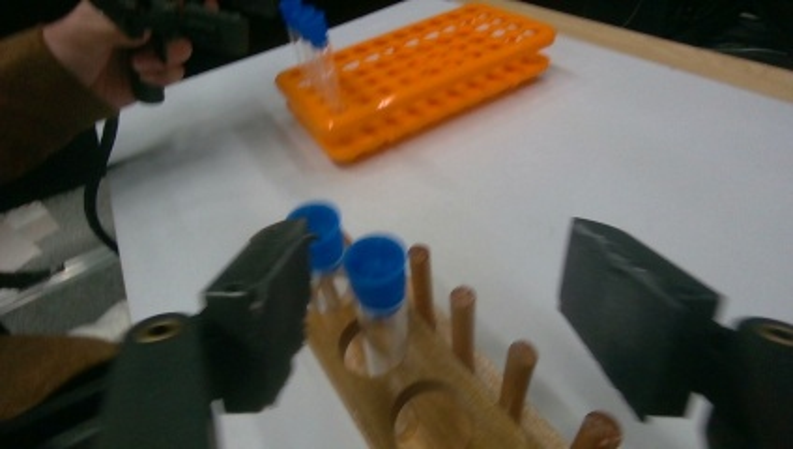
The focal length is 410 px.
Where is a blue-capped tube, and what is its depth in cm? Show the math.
Pixel: (374, 257)
Opposite edges: (357, 305), (404, 304)
Size in the image = √((404 − 357)² + (305 − 304)²) = 47 px
Real size ≈ 1.2 cm
Depth = focal length × real size / size in the image = 410 × 1.2 / 47 = 10.5 cm
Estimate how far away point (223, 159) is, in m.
0.381
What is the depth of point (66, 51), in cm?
29.4
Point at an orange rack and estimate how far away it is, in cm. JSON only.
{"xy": [421, 72], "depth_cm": 34.9}
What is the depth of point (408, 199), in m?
0.308
